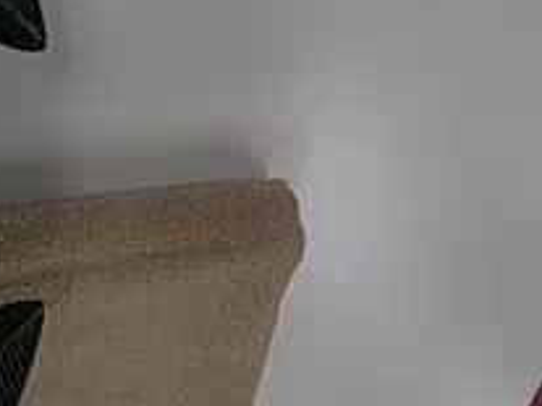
The towel seen at [140, 297] — depth in cm? 26.5 cm, roughly.
Work out how far the point at [218, 58] is from the towel seen at [140, 297]. Give it in cm. They're about 11.5 cm apart.
If you measured straight from the point at [498, 216] to the point at [100, 252] with a ruler, what would you get in cm? 28.5 cm
Judging from the image, how far is the point at [428, 302] from the point at [126, 53] in cm? Roughly 29.7 cm.
Judging by depth only, is the point at [441, 92] nearer to the viewer than the point at [100, 252]? Answer yes or no. No.
In the actual world, the point at [501, 116] is how far from the point at [441, 92] in cm? 6.1 cm or so.
Is the gap between the camera and the point at [501, 116] smaller than 58 cm? Answer yes or no. Yes.
